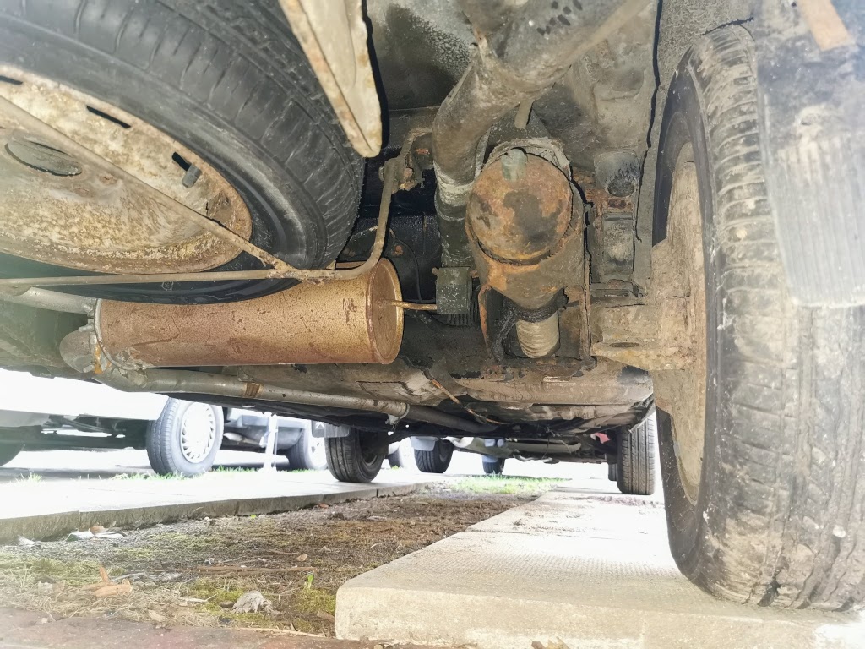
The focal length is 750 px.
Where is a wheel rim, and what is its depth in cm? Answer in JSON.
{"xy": [691, 379], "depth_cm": 86.2}
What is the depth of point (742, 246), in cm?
67.0
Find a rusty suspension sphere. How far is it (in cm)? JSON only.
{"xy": [524, 239], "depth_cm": 84.6}
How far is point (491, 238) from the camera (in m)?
0.849
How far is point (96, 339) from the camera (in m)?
1.029
